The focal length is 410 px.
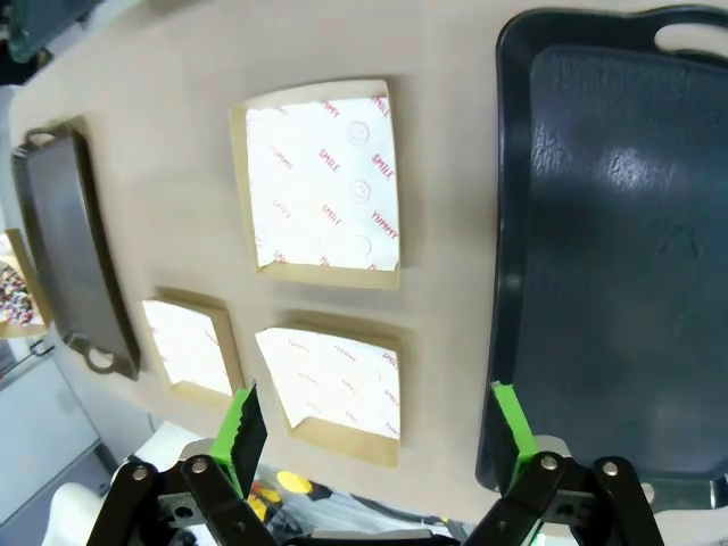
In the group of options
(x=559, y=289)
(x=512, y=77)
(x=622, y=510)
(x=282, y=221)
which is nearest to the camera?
(x=622, y=510)

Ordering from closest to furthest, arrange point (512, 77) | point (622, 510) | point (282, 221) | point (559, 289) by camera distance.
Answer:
point (622, 510)
point (512, 77)
point (559, 289)
point (282, 221)

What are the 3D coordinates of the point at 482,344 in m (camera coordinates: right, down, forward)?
(0.090, 0.049, 0.317)

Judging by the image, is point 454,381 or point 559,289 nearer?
point 559,289

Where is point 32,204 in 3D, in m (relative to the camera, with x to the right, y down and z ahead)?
(-0.588, -0.136, 0.539)

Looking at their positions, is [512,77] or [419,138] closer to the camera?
[512,77]

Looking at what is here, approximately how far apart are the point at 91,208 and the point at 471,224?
17.98 inches

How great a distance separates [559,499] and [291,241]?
30.0cm

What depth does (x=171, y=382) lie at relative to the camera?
0.510 metres

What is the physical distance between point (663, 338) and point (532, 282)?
0.112 m

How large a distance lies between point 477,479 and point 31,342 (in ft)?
13.476

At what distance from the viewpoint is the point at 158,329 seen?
0.456 meters

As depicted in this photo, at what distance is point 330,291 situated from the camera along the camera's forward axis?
35.4 cm

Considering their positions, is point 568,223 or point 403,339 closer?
point 568,223

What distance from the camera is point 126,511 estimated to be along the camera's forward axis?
0.231 feet

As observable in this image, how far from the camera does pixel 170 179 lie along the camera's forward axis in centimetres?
37.8

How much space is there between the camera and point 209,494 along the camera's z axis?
7.9cm

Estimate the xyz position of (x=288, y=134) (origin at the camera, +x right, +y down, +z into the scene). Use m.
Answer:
(-0.064, -0.116, 0.306)

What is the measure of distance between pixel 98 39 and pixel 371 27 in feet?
1.143

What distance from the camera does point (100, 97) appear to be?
37.7cm

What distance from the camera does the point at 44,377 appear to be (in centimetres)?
291.4

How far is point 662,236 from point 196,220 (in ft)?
1.314

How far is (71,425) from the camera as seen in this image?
3096mm
